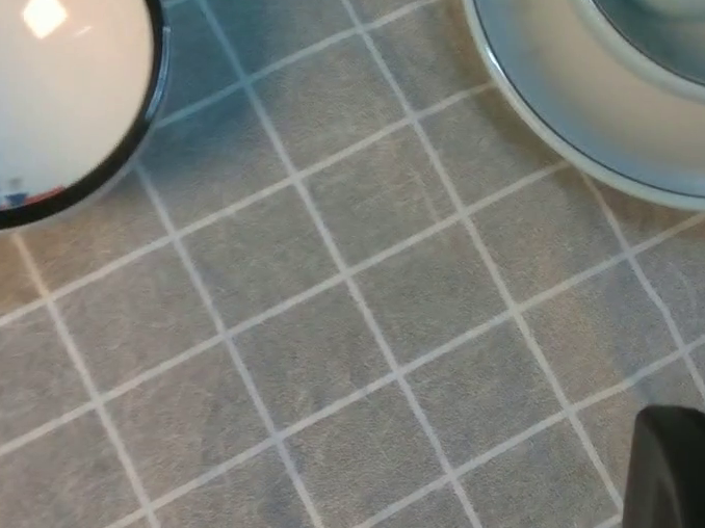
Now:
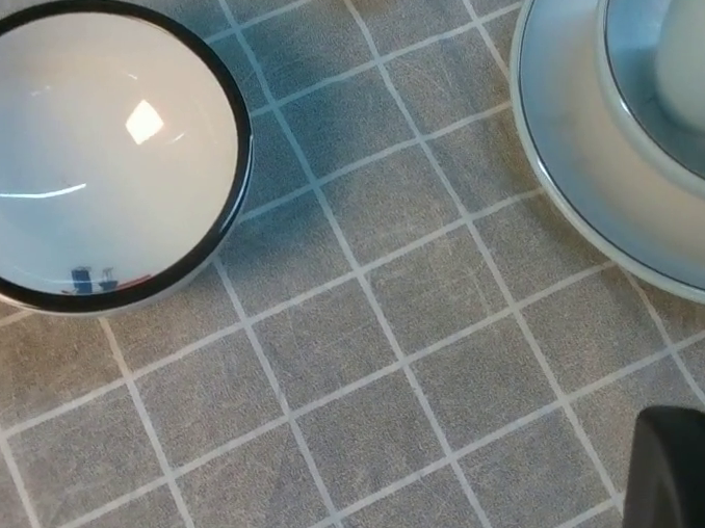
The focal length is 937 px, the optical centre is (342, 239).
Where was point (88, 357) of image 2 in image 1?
[2, 276]
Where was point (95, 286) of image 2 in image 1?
[1, 200]
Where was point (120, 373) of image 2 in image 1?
[38, 293]
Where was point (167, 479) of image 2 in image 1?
[95, 404]
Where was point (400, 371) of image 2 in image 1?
[343, 284]
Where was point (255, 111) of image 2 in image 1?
out of view
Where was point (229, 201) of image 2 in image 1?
[144, 102]
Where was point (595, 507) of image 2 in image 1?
[546, 419]
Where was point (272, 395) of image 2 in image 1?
[206, 313]
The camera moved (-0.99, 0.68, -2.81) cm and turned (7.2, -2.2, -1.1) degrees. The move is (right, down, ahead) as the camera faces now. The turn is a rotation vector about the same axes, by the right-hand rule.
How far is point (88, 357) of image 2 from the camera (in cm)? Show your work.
In image 1: (2, 276)
Lens distortion: small
With the camera's turn undone = (2, 276) rotated by (-7.2, 2.2, 1.1) degrees = (36, 388)
Shift in x = 36 - 88 = -52 px
Pixels from centre = 36 - 342 = -306 px
Depth = (focal length * move right - pixels from centre * move ahead) / shift = (937 * (-0.99) - (-306) * (-2.81)) / (-52) = (-927.63 - 859.86) / (-52) = -1787.49 / (-52) = 34.4 cm
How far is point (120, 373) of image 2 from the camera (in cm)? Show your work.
In image 1: (38, 293)
Lens distortion: small
With the camera's turn undone = (38, 293) rotated by (-7.2, 2.2, 1.1) degrees = (71, 406)
Shift in x = 71 - 120 = -49 px
Pixels from centre = 71 - 342 = -271 px
Depth = (focal length * move right - pixels from centre * move ahead) / shift = (937 * (-0.99) - (-271) * (-2.81)) / (-49) = (-927.63 - 761.51) / (-49) = -1689.14 / (-49) = 34.5 cm
